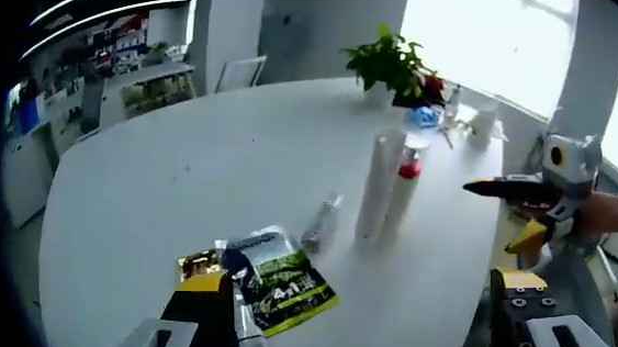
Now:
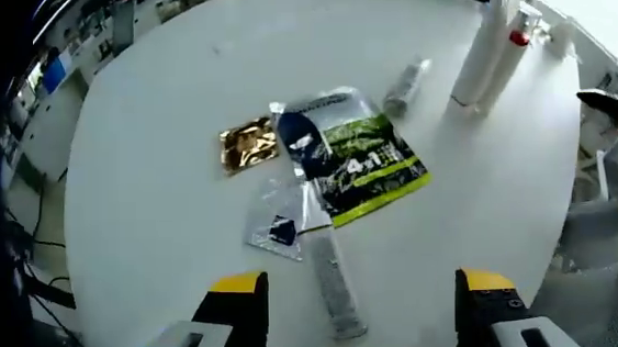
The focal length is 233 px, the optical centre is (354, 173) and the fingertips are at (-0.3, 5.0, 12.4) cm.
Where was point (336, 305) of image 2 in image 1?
out of view
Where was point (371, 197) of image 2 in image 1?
[293, 315]
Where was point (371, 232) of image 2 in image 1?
[294, 340]
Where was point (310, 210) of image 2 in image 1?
[247, 324]
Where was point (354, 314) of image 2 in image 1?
out of view
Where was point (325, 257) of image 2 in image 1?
out of view
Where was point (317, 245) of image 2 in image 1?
out of view
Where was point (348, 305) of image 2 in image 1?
out of view
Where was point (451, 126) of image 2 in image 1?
[359, 254]
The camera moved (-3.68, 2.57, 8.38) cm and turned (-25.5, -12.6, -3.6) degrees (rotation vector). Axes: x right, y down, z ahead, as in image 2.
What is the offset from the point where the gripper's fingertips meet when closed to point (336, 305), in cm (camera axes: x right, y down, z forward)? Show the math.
Same point in image 1: out of view, so can't triangulate
Estimated depth ≈ 13.5 cm
Right of the camera ≈ -1.2 cm
Down from the camera ≈ 8.6 cm
Offset = (right, down, depth) - fingertips = (-1.2, 8.6, 13.5) - (-0.3, 5.0, 12.4) = (-0.9, 3.6, 1.1) cm
Is that point where the fingertips would close? no
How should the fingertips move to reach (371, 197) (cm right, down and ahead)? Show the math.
Same point in image 1: (293, 315)
Lens distortion: too large to triangulate
Estimated depth ≈ 20.6 cm
Right of the camera = (x - centre x) * depth / focal length = (371 - 354) * 20.6 / 233 = 1.5 cm
Down from the camera = (y - centre y) * depth / focal length = (197 - 173) * 20.6 / 233 = 2.1 cm
Offset = (right, down, depth) - fingertips = (1.5, 2.1, 20.6) - (-0.3, 5.0, 12.4) = (1.8, -2.9, 8.2) cm
Is that point where the fingertips would close? no
